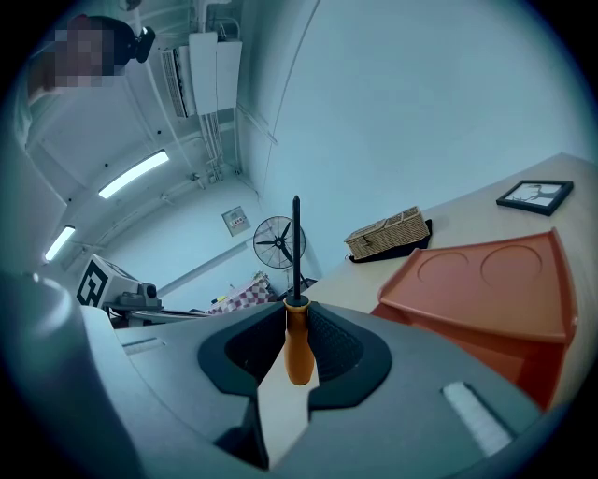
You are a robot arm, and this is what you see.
- What's the z-distance of the screwdriver at column 299, row 342 from the camera?
- around 9.9cm
- What's the z-distance of pixel column 262, row 204 from the camera?
- around 303.6cm
- What's the z-distance of pixel column 393, row 288 from the camera?
- around 19.5cm
- What's the z-distance of pixel column 198, row 256 from the camera?
- around 253.9cm
- What's the z-distance of pixel column 405, row 287 from the camera?
- around 18.2cm
- What's the z-distance of pixel column 293, row 149 from the camera?
- around 127.5cm
